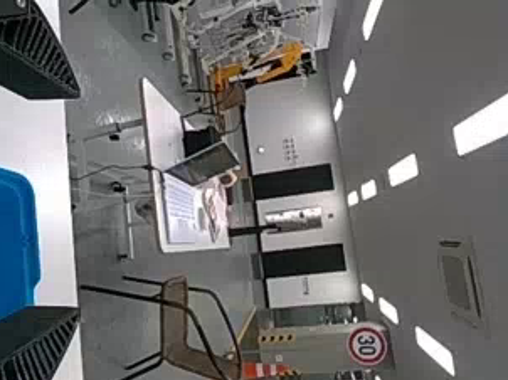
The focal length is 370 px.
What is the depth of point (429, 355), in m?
4.90
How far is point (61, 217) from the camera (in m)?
0.58
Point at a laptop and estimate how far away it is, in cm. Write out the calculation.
Pixel: (214, 160)
Edges: (168, 227), (216, 143)
Size in the image = √((216 - 168)² + (227 - 143)²) = 97 px
True size ≈ 32.5 cm
Distance from the camera = focal length · true size / size in the image = 370 · 32.5 / 97 = 124.0 cm
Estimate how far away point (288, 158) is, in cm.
819.8
